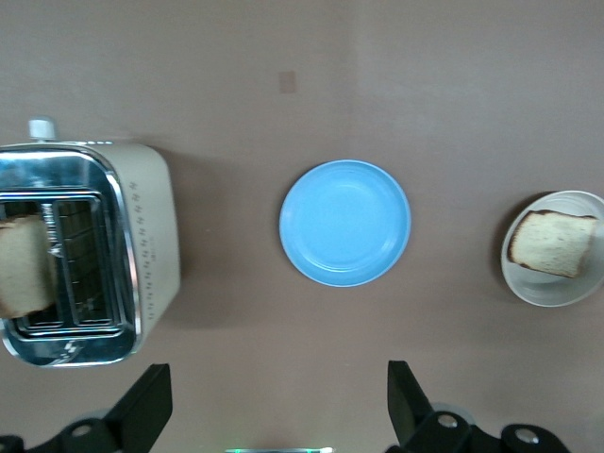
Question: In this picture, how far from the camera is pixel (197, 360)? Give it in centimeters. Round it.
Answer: 62 centimeters.

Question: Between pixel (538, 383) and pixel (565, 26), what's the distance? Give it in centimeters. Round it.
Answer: Around 61 centimeters, point to point.

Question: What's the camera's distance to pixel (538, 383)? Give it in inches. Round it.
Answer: 27 inches, roughly.

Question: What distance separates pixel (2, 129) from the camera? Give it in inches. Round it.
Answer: Estimated at 20 inches.

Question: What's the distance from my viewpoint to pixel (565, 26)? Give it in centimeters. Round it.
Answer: Approximately 53 centimeters.

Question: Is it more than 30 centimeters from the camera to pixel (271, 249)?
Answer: yes

